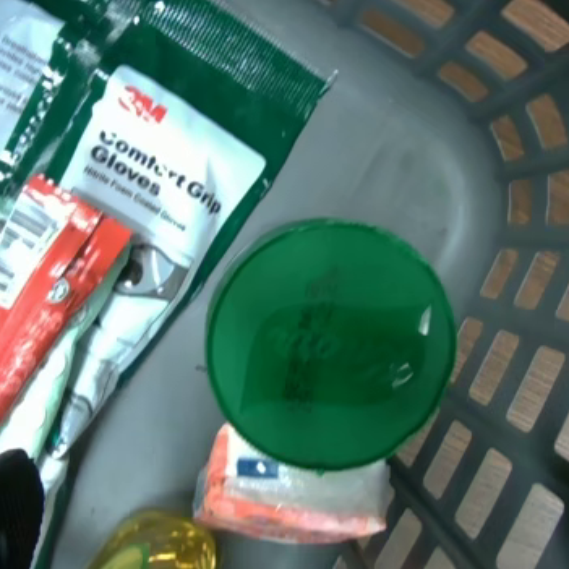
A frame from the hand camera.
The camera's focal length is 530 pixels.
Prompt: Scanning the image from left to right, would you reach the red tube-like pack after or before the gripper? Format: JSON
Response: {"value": "before"}

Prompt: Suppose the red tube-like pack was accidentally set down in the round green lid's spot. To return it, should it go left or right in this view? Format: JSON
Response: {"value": "left"}

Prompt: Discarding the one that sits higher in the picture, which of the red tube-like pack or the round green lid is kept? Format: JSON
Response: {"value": "the round green lid"}

